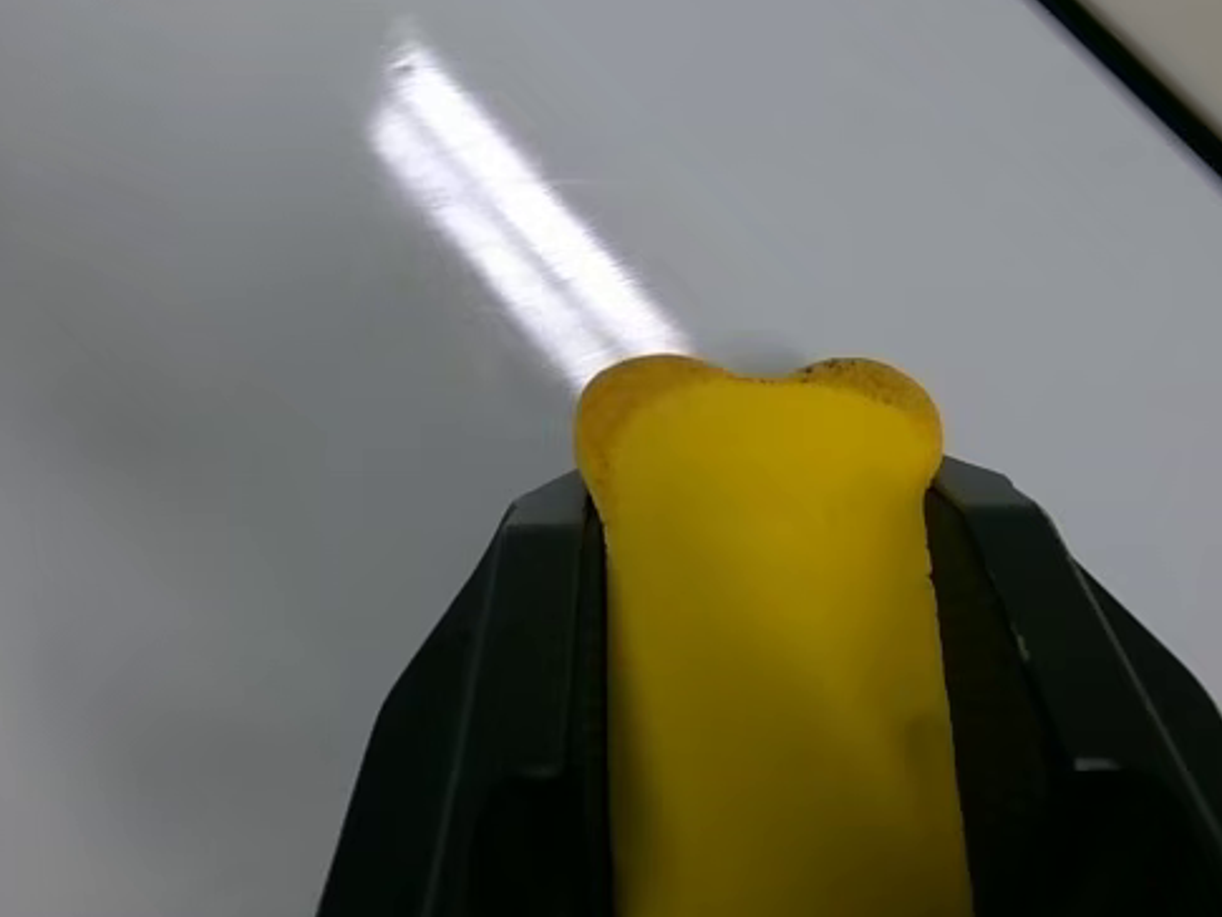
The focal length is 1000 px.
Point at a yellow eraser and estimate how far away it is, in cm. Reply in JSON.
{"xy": [769, 663], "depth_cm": 7.1}
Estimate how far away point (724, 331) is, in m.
0.117
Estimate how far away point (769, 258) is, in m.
0.120
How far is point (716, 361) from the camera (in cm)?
11.6
